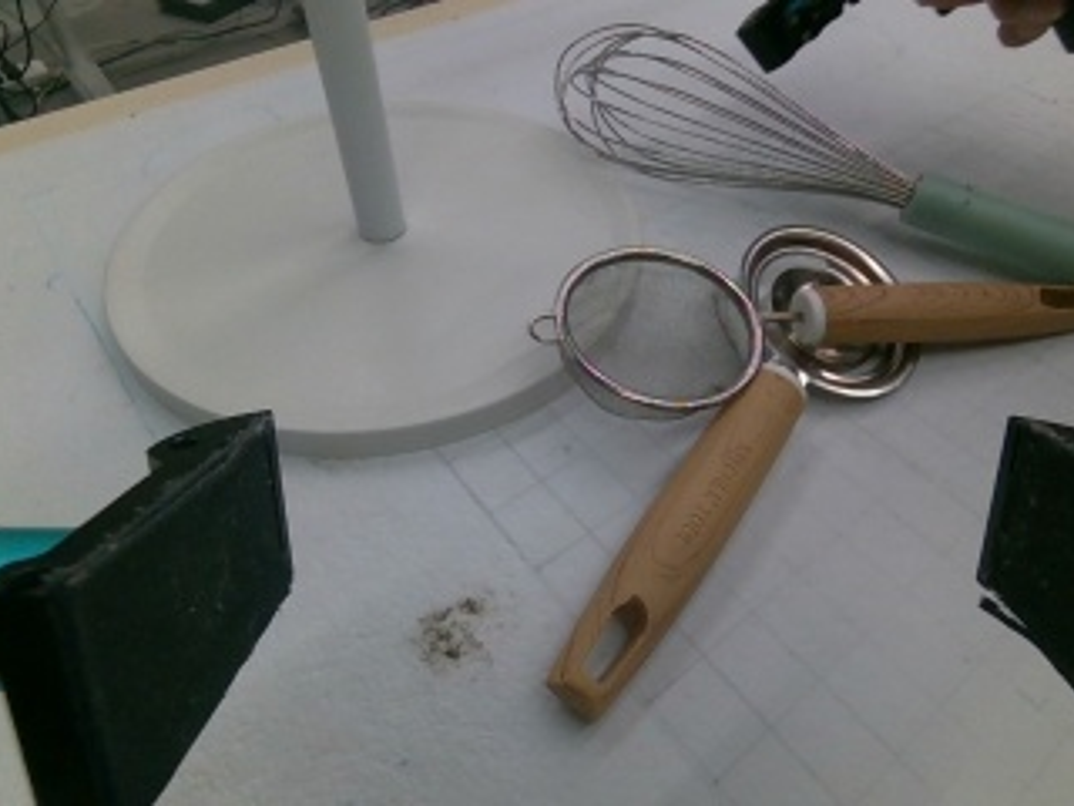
(1) If the aim is to nudge the wooden handle located at (682, 532) so it ends up further from the mint-green handle located at (1048, 250), should the gripper contact the wooden handle located at (682, 532) on its right or left side from the camera's perspective?
Solution: right
(2) Once the picture is rotated 180 degrees, which would have the larger top-origin y pixel value, the wooden handle located at (682, 532) or the mint-green handle located at (1048, 250)?
Solution: the mint-green handle
(3) Starting at the mint-green handle located at (1048, 250) in the picture, which direction, left or right, leads horizontally to the wooden handle located at (682, 532)?
Solution: left
